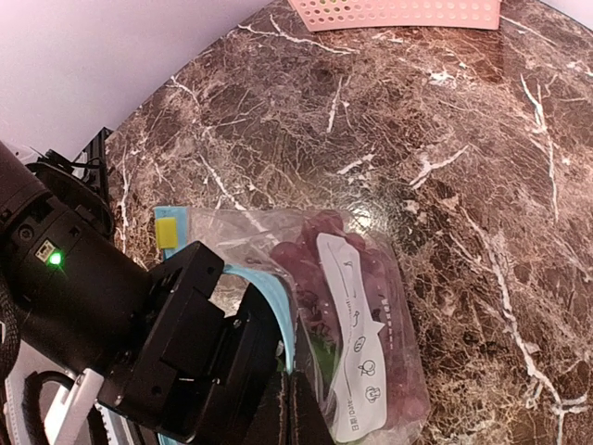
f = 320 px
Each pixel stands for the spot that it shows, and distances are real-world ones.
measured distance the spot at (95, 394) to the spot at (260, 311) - 6.8 cm
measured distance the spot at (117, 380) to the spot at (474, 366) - 22.9 cm
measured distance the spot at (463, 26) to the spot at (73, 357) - 46.8 cm
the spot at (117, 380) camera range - 8.1 cm
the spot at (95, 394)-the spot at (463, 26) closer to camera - the spot at (95, 394)
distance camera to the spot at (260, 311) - 10.9 cm
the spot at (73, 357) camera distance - 8.8 cm
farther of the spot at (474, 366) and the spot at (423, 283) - the spot at (423, 283)
